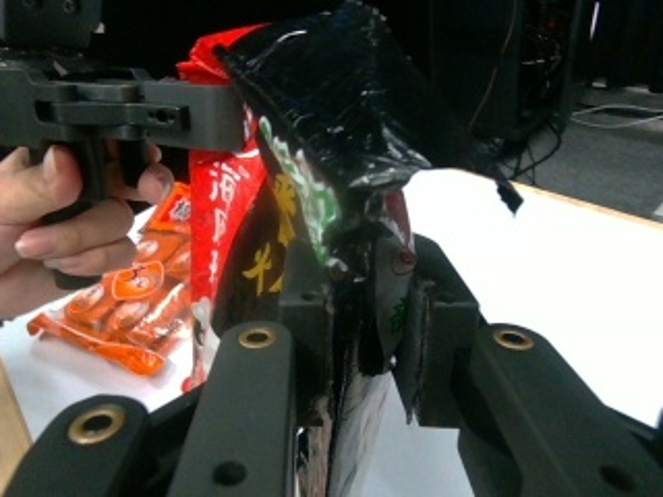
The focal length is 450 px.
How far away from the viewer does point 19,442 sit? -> 368mm from the camera.
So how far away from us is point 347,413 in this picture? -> Estimated at 89mm.
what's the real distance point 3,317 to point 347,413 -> Estimated: 238mm.
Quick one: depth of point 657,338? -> Looks like 327mm.
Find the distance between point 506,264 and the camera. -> 410mm, roughly.
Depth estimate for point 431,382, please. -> 80mm or so.
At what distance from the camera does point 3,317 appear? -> Approximately 239mm.
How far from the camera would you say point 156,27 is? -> About 1115mm from the camera.
